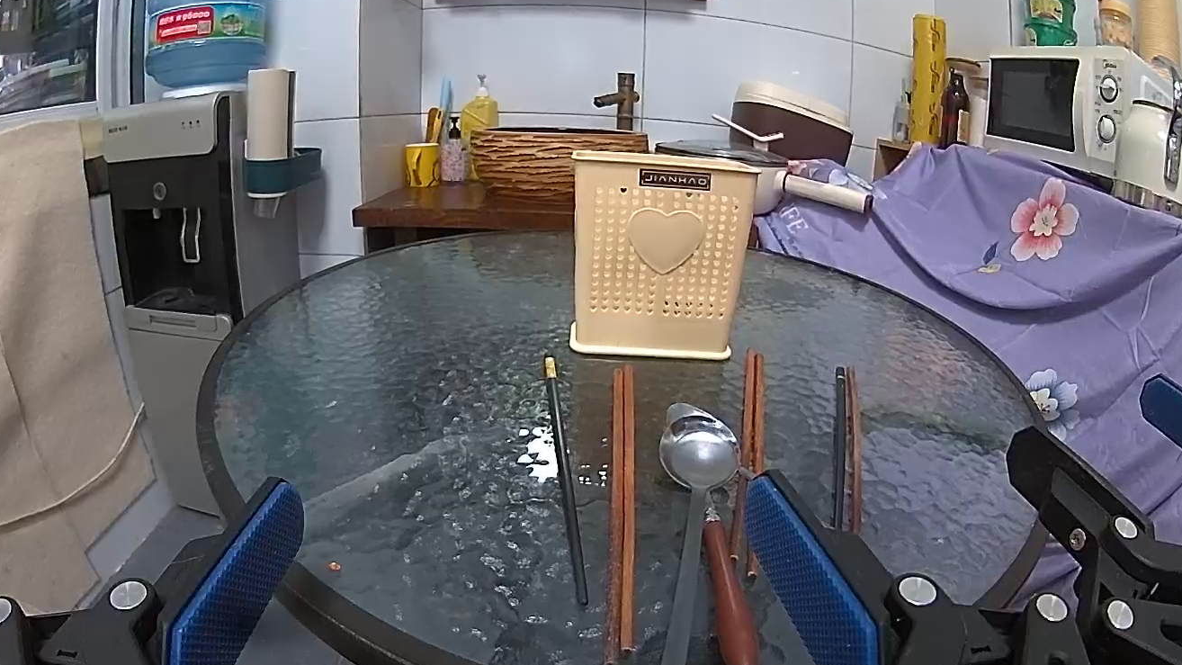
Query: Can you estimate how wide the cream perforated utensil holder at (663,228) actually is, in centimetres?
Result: About 13.2 centimetres
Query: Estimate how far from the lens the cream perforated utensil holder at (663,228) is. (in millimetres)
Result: About 399 millimetres
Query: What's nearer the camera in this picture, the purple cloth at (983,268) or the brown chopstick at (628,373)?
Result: The brown chopstick
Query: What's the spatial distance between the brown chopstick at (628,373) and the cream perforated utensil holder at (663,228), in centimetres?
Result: About 11.1 centimetres
